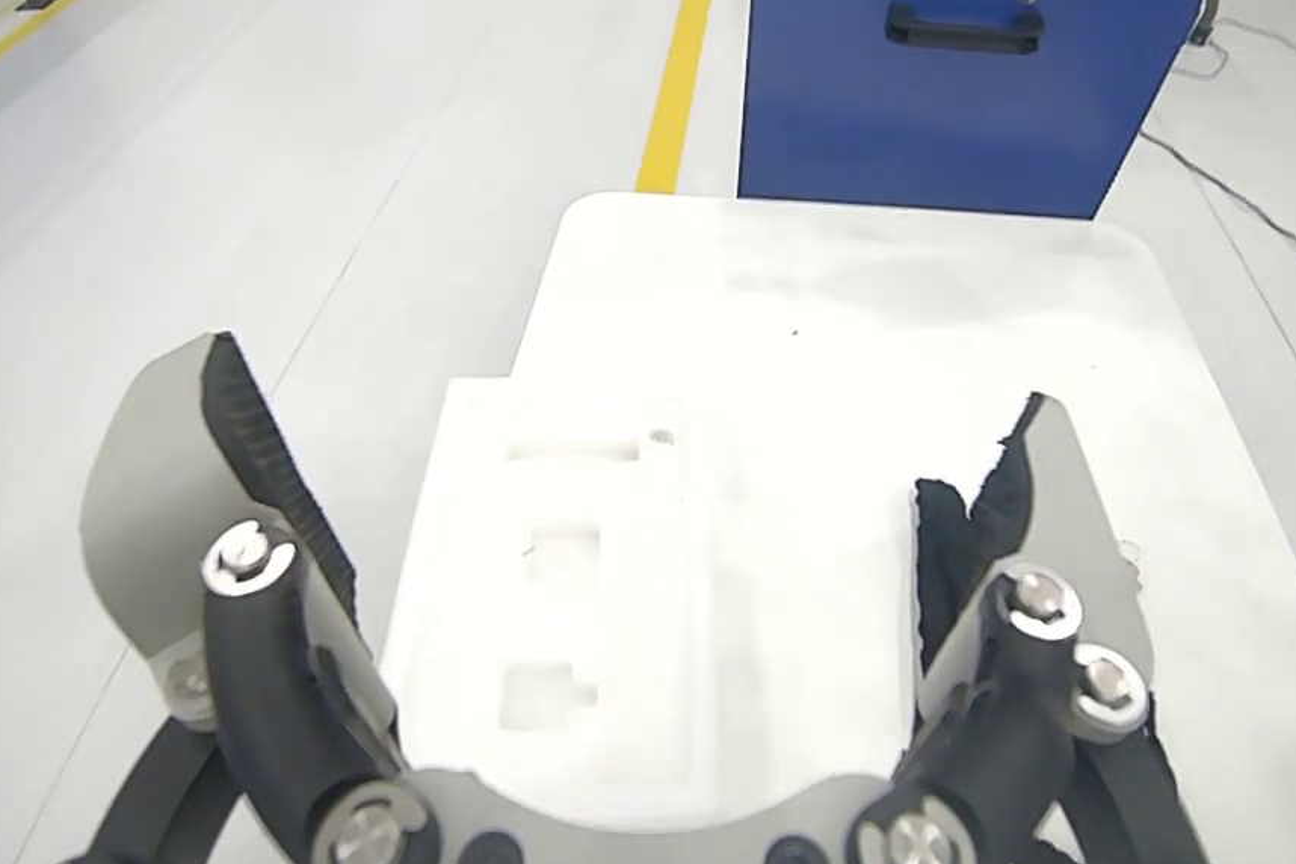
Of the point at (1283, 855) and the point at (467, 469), the point at (1283, 855) is lower.
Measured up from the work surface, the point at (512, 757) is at 0.030 m.
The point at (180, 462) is 0.391 m above the work surface.
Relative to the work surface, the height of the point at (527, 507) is 0.031 m.
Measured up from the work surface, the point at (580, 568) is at 0.029 m.
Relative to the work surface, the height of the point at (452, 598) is 0.031 m.
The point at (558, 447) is 0.031 m above the work surface.
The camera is 0.466 m above the work surface.
